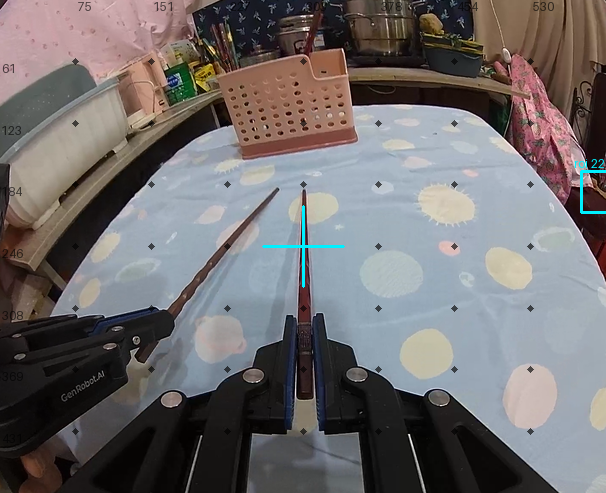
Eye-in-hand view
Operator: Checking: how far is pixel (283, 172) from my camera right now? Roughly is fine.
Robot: 0.34 m
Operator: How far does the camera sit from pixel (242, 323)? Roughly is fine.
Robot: 0.19 m
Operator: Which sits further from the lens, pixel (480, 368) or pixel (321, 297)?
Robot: Pixel (321, 297)
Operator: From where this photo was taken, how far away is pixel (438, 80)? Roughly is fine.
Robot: 0.62 m
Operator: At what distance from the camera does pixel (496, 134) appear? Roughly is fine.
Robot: 0.35 m
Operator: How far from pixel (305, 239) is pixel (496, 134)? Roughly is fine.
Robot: 0.42 m
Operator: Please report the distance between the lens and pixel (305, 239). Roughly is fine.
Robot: 0.22 m
